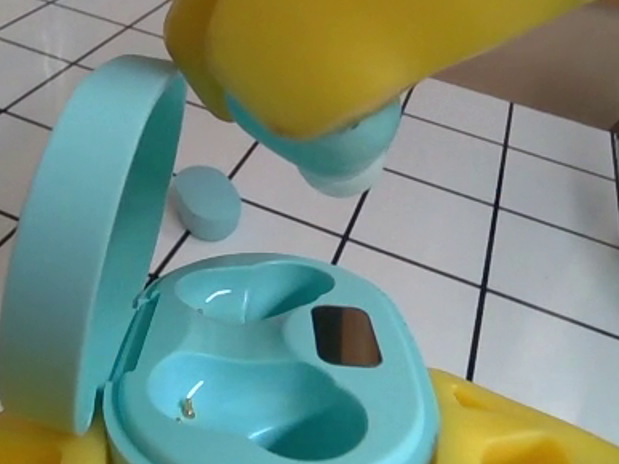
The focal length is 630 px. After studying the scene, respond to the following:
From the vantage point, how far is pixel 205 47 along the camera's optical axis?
67mm

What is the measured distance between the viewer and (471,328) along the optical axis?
421 mm

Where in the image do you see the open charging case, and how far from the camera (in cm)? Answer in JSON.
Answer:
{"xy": [269, 407], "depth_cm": 7.6}

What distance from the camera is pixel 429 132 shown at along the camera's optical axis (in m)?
0.593

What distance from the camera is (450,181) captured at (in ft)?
1.767

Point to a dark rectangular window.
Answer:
[347,341]

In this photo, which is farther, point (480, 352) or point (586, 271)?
point (586, 271)

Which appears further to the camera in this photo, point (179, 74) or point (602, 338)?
point (602, 338)

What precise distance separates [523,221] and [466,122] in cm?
14.1

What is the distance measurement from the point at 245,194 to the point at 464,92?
1.006 ft

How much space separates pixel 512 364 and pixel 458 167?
0.204 meters

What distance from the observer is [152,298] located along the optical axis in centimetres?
8.5

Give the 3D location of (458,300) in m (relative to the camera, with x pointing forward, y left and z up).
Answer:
(0.438, -0.098, -0.044)

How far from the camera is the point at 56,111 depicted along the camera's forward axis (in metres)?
0.510

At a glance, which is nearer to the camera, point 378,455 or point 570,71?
point 378,455

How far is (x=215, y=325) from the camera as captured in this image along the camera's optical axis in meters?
0.080

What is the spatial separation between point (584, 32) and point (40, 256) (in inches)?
28.50

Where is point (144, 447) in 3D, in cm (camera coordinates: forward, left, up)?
(6.5, 1.7, -2.2)

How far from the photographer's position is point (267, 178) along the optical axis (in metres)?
0.496
